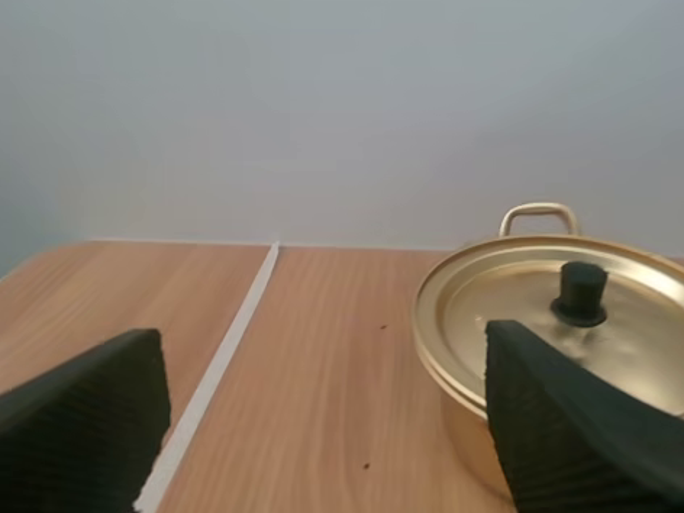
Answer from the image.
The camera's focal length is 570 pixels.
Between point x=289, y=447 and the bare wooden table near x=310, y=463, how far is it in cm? Estimated: 1.7 cm.
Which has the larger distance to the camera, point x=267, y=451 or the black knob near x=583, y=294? It would be point x=267, y=451.
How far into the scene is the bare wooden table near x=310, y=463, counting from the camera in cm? 30.6 cm or so.
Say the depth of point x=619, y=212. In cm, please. 46.0 cm.
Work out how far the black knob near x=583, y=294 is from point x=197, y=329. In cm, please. My estimate is 26.9 cm.
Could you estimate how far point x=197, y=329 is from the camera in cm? Around 41.7 cm.
